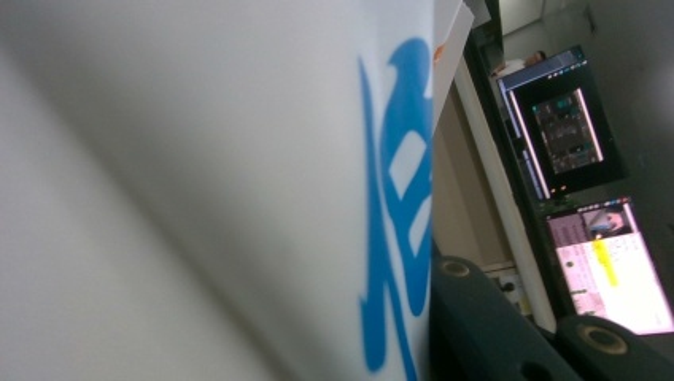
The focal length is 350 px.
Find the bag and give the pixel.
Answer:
[239,159]

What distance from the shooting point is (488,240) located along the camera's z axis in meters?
1.223

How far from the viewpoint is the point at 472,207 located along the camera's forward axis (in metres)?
1.249

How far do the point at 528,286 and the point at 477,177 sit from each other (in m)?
0.401

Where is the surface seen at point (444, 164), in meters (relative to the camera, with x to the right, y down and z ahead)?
(0.405, -0.098, 1.299)

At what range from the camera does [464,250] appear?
126.9 cm

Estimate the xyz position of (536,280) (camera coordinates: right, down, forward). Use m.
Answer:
(0.658, 0.296, 1.129)

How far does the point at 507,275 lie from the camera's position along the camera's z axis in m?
1.182

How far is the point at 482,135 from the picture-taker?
48.09 inches

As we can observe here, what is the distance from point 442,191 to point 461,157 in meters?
0.141

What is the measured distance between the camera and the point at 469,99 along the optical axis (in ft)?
4.086

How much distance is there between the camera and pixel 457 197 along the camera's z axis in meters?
1.279

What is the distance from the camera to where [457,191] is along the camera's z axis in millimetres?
1278
